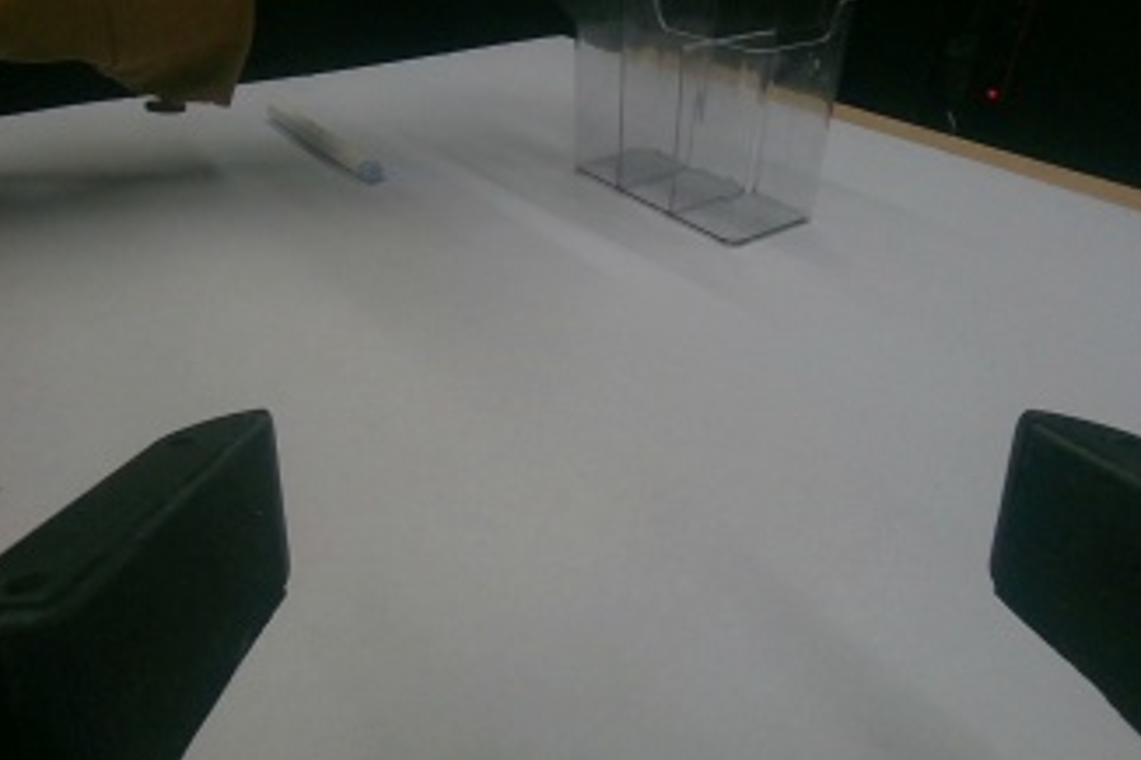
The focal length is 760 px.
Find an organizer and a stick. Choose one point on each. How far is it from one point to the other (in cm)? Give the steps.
Organizer: at (715, 103), depth ≈ 34.0 cm
Stick: at (327, 141), depth ≈ 44.6 cm
Difference across the image ≈ 20.7 cm
Depth difference = 44.6 − 34.0 = 10.6 cm
Distance = √(difference across the image² + depth difference²) = √(20.7² + 10.6²) = 23.3 cm
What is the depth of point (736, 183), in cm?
36.4
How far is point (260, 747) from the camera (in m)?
0.16
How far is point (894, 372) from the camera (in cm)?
27.6
